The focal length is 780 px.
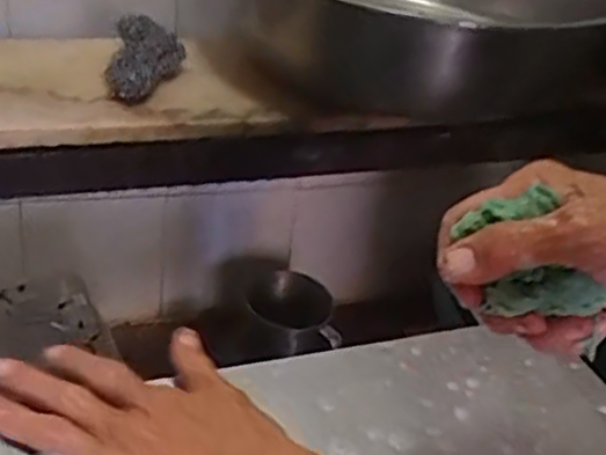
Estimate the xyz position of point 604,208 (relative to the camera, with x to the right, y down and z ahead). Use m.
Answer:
(0.124, -0.008, 0.331)

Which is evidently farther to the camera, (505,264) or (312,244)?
(312,244)

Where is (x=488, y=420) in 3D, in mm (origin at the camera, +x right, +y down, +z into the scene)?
(108, 113, 468)

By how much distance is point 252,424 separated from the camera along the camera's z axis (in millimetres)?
382

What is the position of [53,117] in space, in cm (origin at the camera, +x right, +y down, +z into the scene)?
(-19.9, -8.8, 61.7)

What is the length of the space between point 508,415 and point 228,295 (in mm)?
765

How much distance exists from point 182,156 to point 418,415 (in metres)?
0.315

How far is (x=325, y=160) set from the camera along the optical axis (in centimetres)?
73.8

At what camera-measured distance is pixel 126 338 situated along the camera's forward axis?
46.71 inches

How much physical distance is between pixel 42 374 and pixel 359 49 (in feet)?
1.495

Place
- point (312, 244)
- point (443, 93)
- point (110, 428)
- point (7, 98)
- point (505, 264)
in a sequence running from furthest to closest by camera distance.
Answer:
point (312, 244) > point (443, 93) > point (7, 98) > point (110, 428) > point (505, 264)

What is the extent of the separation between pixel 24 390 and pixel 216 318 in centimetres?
77.4

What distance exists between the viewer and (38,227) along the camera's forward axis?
1.026 m

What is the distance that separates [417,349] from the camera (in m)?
0.508

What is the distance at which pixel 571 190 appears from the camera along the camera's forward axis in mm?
348

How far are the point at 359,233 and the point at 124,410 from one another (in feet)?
2.868

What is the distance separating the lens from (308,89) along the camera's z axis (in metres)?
0.742

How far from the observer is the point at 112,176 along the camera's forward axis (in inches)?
25.57

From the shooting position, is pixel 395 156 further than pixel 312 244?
No

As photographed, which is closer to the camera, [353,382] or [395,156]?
[353,382]

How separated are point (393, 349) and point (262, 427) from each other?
14.7 cm

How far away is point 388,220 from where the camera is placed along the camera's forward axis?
128.4 centimetres

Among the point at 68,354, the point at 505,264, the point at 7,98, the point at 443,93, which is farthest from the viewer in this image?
the point at 443,93
